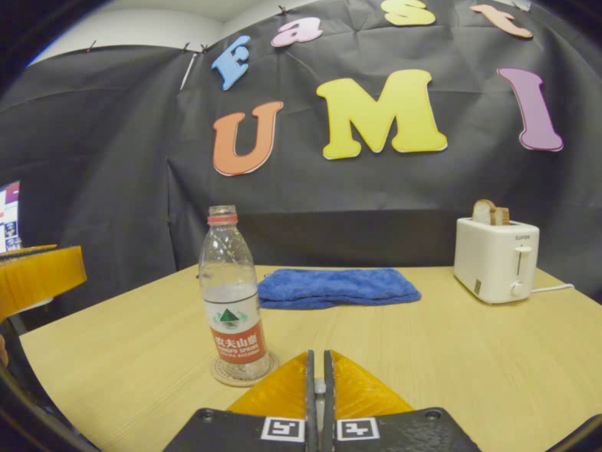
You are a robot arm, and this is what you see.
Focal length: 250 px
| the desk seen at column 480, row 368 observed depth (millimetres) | 191 |
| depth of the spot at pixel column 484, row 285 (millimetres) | 355 |
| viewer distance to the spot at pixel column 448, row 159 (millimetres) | 536 |
